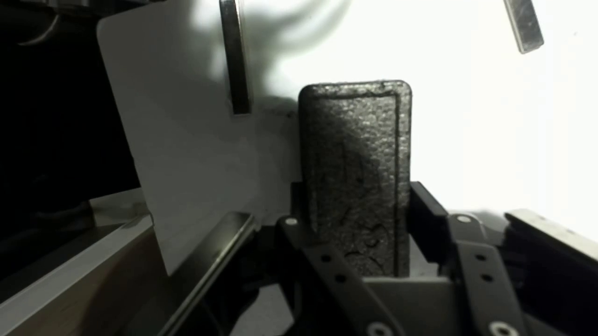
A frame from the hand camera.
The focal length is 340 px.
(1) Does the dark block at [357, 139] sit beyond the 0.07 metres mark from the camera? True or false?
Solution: true
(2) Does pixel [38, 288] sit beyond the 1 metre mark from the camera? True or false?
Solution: false
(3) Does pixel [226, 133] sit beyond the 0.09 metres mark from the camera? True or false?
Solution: true
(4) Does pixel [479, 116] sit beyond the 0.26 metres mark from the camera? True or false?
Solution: false
